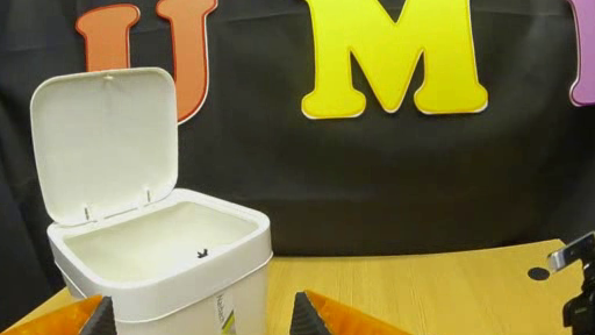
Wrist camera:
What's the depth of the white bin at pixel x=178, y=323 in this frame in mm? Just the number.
305
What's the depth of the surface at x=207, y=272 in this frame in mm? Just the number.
318
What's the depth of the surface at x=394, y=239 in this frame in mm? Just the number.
735
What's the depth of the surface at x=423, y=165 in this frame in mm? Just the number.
663
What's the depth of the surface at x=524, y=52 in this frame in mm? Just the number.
572
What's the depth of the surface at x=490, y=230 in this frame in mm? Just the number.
716
